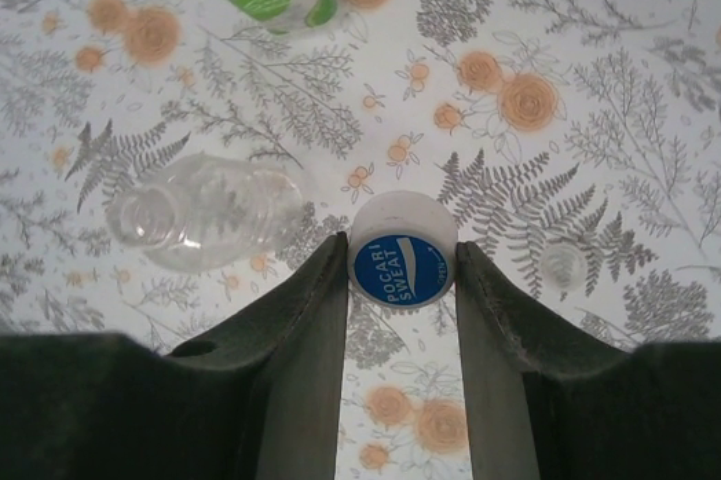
The range from the camera to the flower-patterned worktop near 628,59 is 37.3 cm.
The estimated distance from the loose small white round cap near 562,262 to the flower-patterned worktop near 628,59 is 14.8 cm.
The loose small white round cap near 562,262 measures 3.4 cm across.
The scene depth at the loose small white round cap near 562,262 is 37.6 cm.
